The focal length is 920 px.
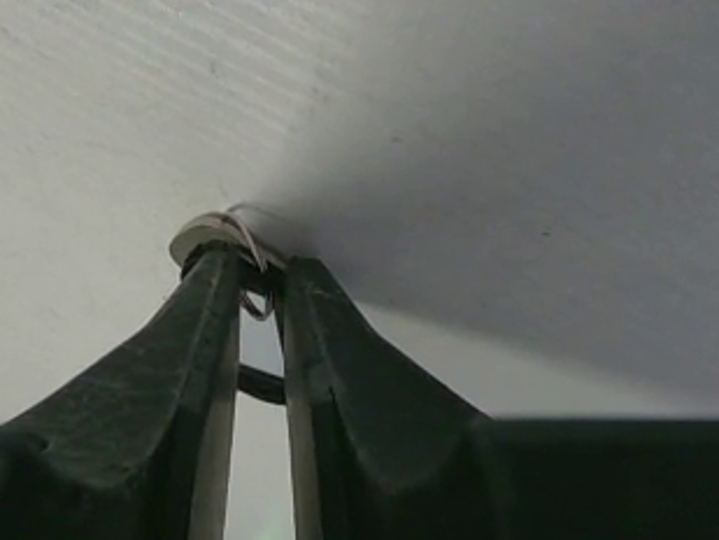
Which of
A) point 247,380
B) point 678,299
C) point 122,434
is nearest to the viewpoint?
point 122,434

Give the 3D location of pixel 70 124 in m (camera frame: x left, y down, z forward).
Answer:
(0.047, -0.024, 0.146)

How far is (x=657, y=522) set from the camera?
0.111ft

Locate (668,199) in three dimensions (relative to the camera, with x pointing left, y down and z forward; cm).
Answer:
(-3.6, -0.8, 10.9)

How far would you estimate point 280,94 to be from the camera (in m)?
0.121

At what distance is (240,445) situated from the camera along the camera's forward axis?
22.3 centimetres

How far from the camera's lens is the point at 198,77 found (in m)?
0.125

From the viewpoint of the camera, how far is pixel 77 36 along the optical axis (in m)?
0.128

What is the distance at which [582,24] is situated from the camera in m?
0.095

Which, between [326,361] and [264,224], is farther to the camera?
[264,224]

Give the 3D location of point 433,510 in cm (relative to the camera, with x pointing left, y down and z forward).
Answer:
(-0.3, 1.1, 4.4)

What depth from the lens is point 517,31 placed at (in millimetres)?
98

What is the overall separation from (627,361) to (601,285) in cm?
1.7

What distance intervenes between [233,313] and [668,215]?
0.063m

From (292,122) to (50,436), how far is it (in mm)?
62

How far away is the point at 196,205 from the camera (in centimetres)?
15.0

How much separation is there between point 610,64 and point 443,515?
68 mm

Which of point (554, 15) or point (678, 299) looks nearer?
point (554, 15)

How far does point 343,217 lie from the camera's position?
13.7 centimetres

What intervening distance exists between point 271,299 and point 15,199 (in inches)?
2.32

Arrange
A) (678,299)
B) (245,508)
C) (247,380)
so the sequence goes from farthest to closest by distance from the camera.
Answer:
(245,508) → (247,380) → (678,299)

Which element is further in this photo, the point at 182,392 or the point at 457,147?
the point at 457,147

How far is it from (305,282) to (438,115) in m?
0.030
